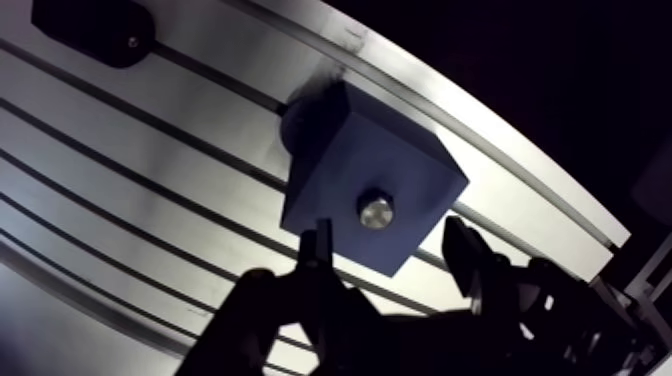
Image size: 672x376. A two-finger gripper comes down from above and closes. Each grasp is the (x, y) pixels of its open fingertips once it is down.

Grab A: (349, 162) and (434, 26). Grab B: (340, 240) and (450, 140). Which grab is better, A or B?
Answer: B

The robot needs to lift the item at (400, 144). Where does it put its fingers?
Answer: [[318, 230], [402, 105]]

